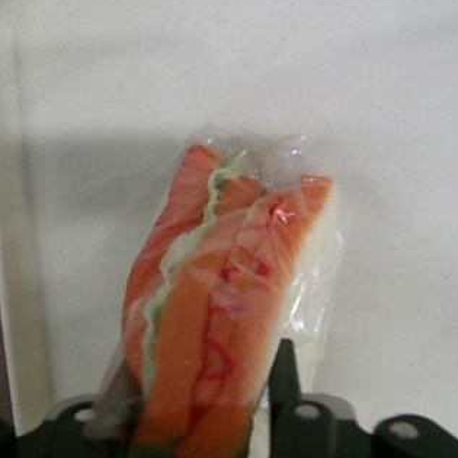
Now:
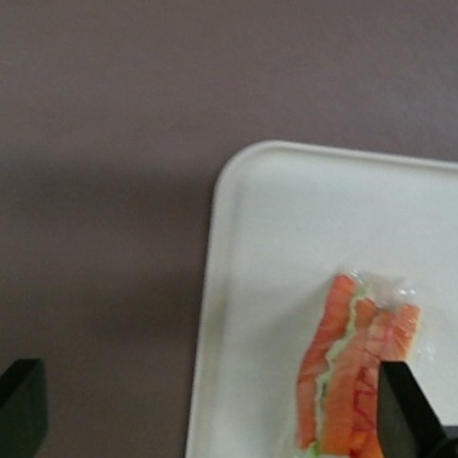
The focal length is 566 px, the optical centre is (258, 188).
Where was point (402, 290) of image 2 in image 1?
[297, 154]
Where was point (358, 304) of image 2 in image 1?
[224, 183]
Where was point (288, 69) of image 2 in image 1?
out of view
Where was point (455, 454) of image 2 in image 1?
on the gripper
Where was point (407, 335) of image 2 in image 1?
[303, 218]
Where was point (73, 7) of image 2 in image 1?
out of view
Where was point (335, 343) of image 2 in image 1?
[177, 244]
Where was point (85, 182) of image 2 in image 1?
out of view
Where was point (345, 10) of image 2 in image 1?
out of view
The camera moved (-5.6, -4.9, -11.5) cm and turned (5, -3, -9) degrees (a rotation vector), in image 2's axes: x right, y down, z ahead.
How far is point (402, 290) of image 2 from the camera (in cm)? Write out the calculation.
In image 1: (297, 154)
Lens distortion: small
Corrected for the turn = (297, 154) rotated by (-5, 3, 9) degrees = (328, 212)
Parallax in y = 212 - 290 = -78 px
Pixels from centre = 212 - 188 = 24 px
Depth = (focal length · move down - pixels from centre · move ahead) / parallax = (566 · (-4.9) - 24 · (-11.5)) / (-78) = (-2773.4 - (-276)) / (-78) = -2497.4 / (-78) = 32.0 cm
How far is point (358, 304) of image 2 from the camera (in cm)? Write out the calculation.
In image 1: (224, 183)
Lens distortion: small
Corrected for the turn = (224, 183) rotated by (-5, 3, 9) degrees = (251, 229)
Parallax in x = 251 - 358 = -107 px
Pixels from centre = 251 - 258 = -7 px
Depth = (focal length · move right - pixels from centre · move ahead) / parallax = (566 · (-5.6) - (-7) · (-11.5)) / (-107) = (-3169.6 - 80.5) / (-107) = -3250.1 / (-107) = 30.4 cm
